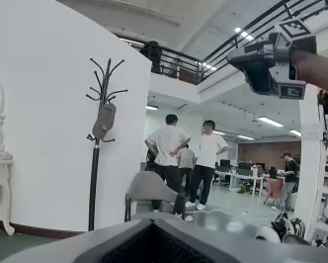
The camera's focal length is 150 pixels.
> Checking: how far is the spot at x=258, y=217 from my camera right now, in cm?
282.8 cm
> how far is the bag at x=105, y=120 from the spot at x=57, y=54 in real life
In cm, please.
103.6 cm
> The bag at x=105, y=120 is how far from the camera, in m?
1.042 m
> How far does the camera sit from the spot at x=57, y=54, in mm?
1260 mm
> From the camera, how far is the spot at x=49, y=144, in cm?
114.6 cm
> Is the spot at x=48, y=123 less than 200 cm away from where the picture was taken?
Yep
